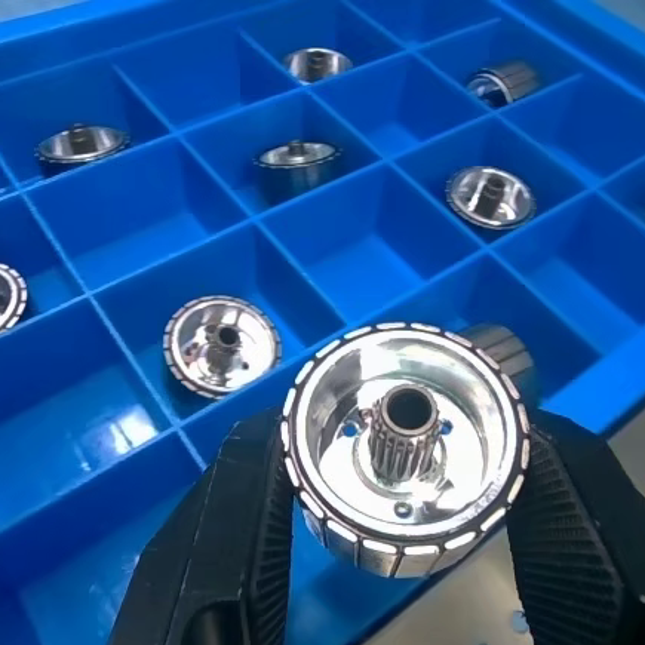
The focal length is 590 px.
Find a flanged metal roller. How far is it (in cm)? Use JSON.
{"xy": [405, 426], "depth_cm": 8.5}
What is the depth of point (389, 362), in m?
0.094
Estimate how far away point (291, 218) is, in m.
0.207
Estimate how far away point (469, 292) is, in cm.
20.9
